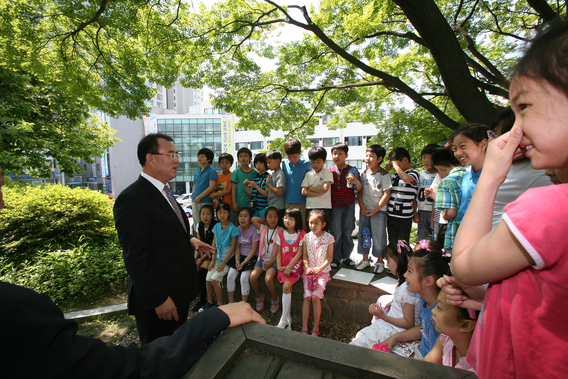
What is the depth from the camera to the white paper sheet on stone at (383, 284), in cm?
332.4
